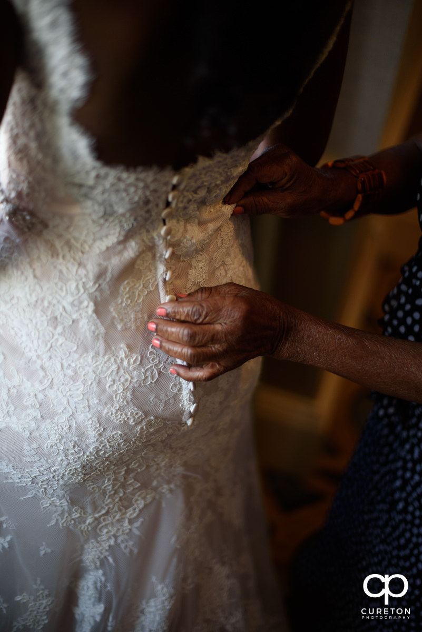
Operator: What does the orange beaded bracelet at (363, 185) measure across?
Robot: Somewhere near 7.2 cm.
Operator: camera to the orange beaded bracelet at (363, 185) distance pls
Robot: That's 53.2 cm.
